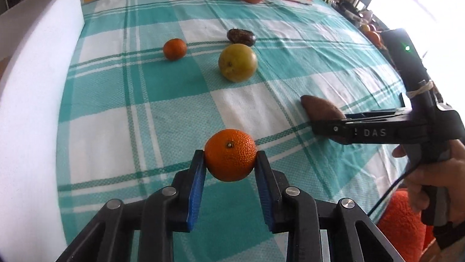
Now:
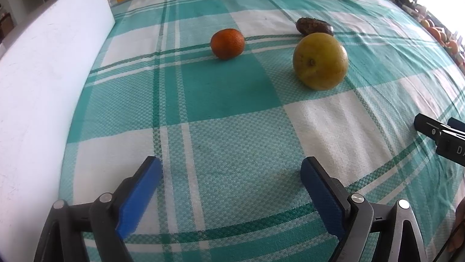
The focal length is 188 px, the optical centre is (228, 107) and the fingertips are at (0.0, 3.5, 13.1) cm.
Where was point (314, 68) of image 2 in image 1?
[231, 68]
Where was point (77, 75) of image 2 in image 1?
[62, 70]
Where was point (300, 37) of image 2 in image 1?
[228, 44]
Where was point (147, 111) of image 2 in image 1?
[121, 96]
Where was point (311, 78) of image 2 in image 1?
[229, 74]
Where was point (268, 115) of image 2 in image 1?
[200, 98]
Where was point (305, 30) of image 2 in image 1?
[233, 39]
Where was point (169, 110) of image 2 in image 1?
[136, 95]
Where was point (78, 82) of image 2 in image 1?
[62, 75]
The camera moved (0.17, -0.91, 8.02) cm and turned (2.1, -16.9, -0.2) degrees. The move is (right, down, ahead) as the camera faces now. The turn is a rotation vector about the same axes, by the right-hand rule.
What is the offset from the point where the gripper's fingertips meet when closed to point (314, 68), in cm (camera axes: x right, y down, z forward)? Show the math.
In image 1: (231, 68)
Lens distortion: too large to triangulate
Depth by eye ≈ 13.1 cm
Right of the camera ≈ 6.6 cm
Down from the camera ≈ -3.0 cm
From the fingertips = (right, down, depth) - fingertips = (6.6, -3.0, 13.1) - (0.0, 3.5, 13.1) = (6.6, -6.5, 0.0) cm
Between the fingers? no
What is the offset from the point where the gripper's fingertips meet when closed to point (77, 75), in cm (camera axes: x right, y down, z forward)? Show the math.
In image 1: (62, 70)
Lens distortion: too large to triangulate
Depth by eye ≈ 15.3 cm
Right of the camera ≈ -16.6 cm
Down from the camera ≈ -3.5 cm
From the fingertips = (right, down, depth) - fingertips = (-16.6, -3.5, 15.3) - (0.0, 3.5, 13.1) = (-16.6, -7.0, 2.2) cm
Between the fingers? no
